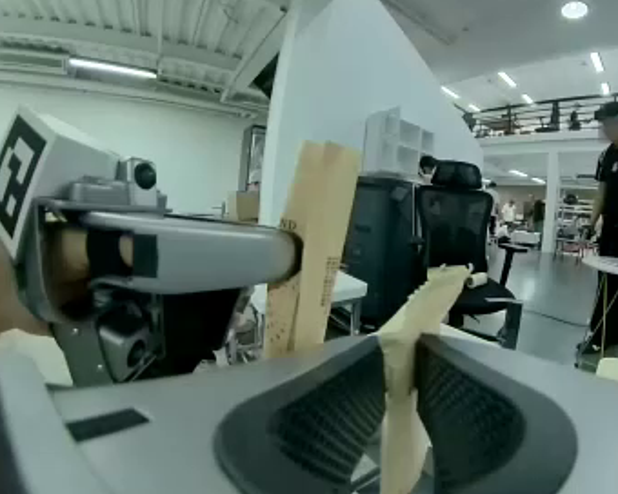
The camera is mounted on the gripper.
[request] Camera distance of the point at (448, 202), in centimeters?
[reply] about 130.0 cm
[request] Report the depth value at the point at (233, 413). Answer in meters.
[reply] about 0.074 m
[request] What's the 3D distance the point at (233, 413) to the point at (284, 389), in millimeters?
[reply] about 16 mm
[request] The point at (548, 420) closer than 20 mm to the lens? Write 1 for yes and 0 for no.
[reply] 0
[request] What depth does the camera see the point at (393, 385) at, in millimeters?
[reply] about 107 mm
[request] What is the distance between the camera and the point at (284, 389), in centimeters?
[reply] about 8.1 cm
